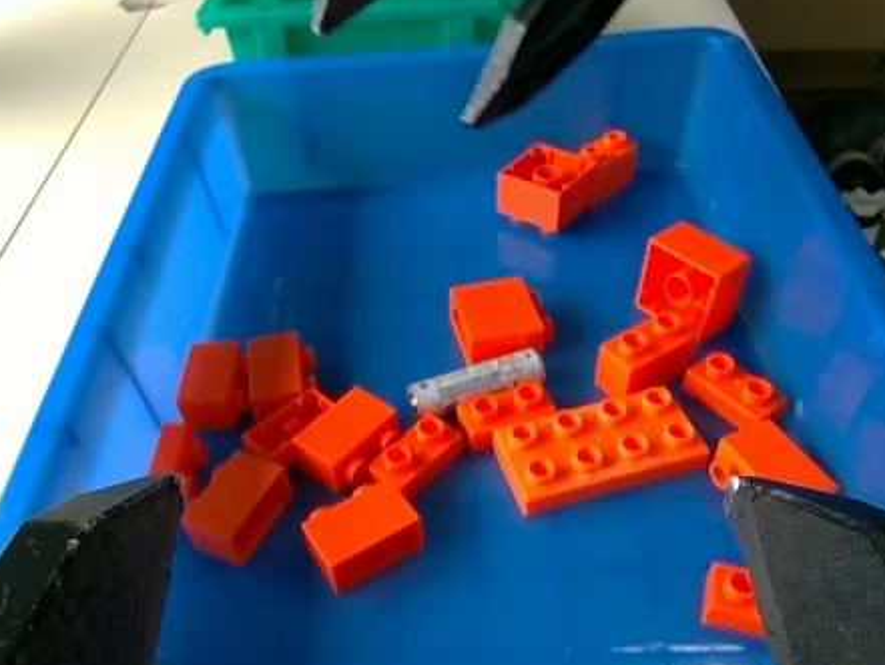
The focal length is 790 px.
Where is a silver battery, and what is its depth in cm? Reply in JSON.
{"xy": [432, 396], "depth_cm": 25.4}
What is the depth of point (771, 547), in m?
0.089
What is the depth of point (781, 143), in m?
0.258
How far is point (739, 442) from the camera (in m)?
0.228
